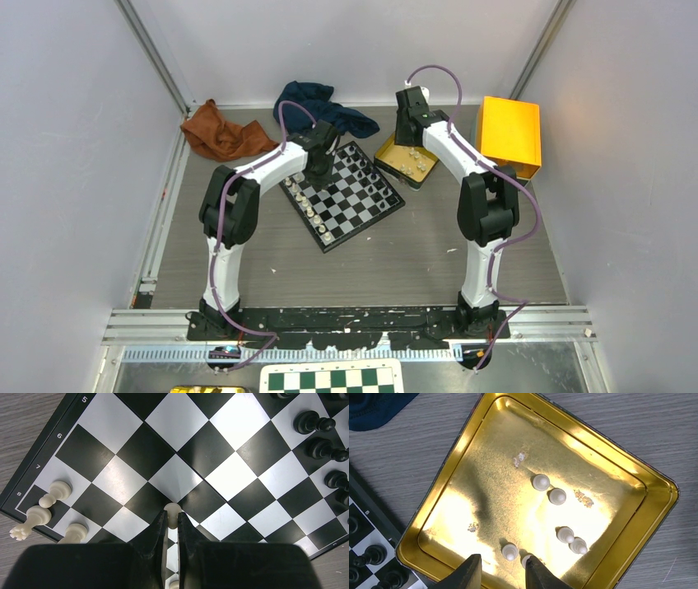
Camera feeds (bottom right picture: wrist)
the gold tin at (669, 493) offset from gripper (L/R) (cm; count right as positive): 13.4
tool tip to the gold tin at (669, 493) along axis (cm): 7.2
